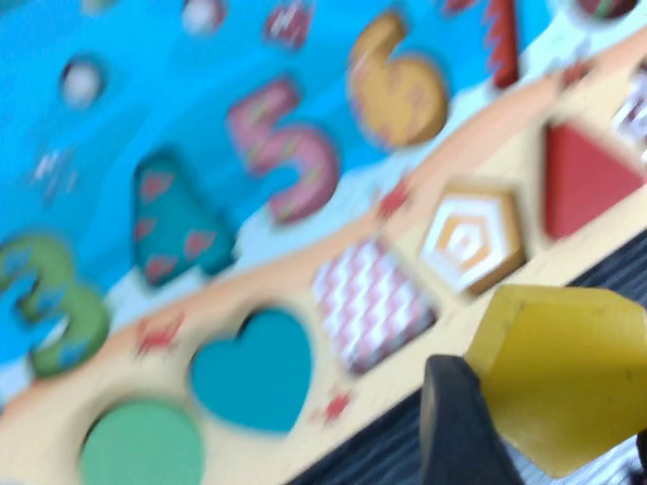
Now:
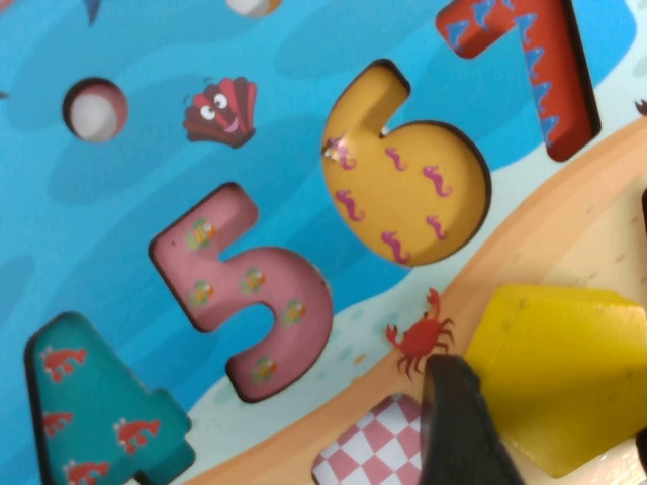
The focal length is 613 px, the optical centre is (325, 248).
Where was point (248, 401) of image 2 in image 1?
[276, 227]
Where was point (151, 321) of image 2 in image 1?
[219, 162]
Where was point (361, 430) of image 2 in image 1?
[347, 259]
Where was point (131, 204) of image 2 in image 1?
[217, 79]
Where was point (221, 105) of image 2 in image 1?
[288, 20]
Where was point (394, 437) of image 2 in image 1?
[368, 266]
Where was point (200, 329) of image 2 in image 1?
[253, 173]
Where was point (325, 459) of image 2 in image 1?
[322, 274]
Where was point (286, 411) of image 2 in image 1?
[302, 238]
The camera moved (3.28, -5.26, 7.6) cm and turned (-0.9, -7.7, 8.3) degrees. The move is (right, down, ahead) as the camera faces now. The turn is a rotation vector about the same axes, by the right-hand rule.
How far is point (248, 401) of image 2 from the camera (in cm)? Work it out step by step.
In image 1: (276, 227)
Lens distortion: small
Corrected for the turn = (276, 227) rotated by (0.9, 7.7, -8.3) degrees = (355, 219)
Parallax in y = 219 - 401 = -182 px
Pixels from centre = 219 - 248 = -29 px
Depth = (focal length * move down - pixels from centre * move ahead) / parallax = (613 * (-5.26) - (-29) * 7.6) / (-182) = (-3224.38 - (-220.4)) / (-182) = -3003.98 / (-182) = 16.5 cm
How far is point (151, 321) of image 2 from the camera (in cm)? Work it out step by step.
In image 1: (219, 162)
Lens distortion: small
Corrected for the turn = (219, 162) rotated by (0.9, 7.7, -8.3) degrees = (290, 164)
Parallax in y = 164 - 321 = -157 px
Pixels from centre = 164 - 248 = -84 px
Depth = (focal length * move down - pixels from centre * move ahead) / parallax = (613 * (-5.26) - (-84) * 7.6) / (-157) = (-3224.38 - (-638.4)) / (-157) = -2585.98 / (-157) = 16.5 cm
